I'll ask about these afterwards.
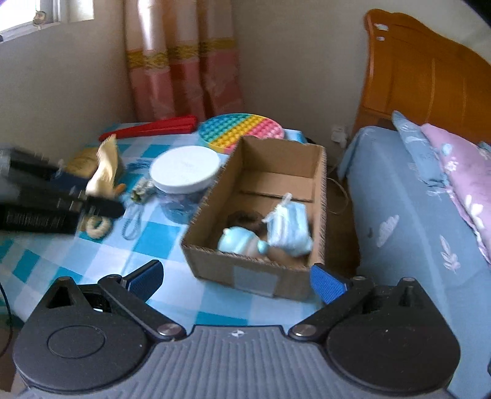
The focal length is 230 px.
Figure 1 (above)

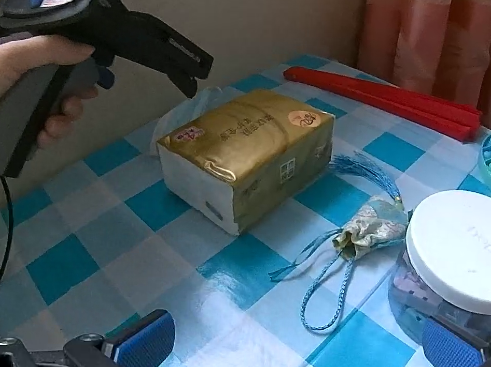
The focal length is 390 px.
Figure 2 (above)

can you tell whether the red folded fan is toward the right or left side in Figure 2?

right

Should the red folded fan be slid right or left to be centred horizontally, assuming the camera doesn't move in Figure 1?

right

